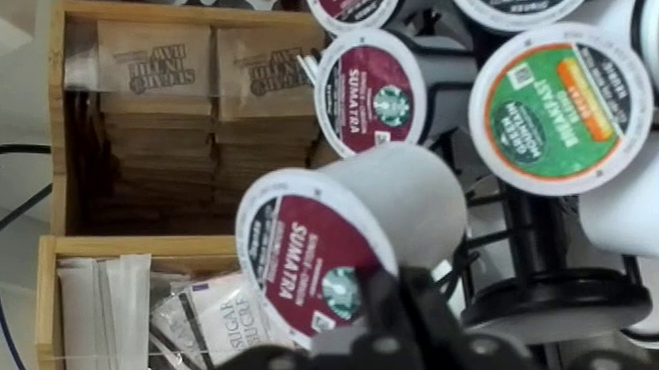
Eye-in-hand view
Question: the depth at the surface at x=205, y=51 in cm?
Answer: 41 centimetres

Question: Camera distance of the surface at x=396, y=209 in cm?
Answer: 18 centimetres

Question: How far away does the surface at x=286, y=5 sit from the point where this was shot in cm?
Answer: 53 centimetres

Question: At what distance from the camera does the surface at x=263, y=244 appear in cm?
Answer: 18 centimetres

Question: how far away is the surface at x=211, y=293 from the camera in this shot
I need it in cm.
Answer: 37 centimetres

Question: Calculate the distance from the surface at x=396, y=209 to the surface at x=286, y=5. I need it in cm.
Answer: 38 centimetres

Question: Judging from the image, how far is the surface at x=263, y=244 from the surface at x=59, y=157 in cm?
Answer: 25 centimetres

